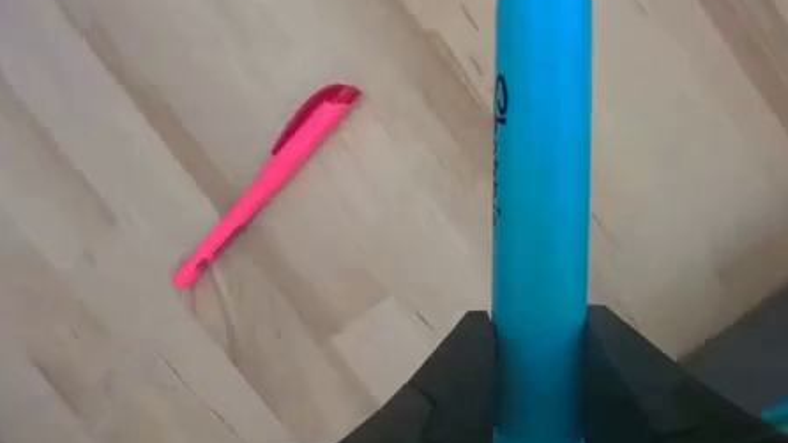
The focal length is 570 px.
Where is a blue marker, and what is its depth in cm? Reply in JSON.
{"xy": [543, 85], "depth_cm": 9.2}
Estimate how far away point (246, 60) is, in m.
0.282
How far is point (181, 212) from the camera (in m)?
0.295
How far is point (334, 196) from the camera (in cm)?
29.0
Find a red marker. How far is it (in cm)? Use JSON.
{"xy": [320, 115], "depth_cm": 27.1}
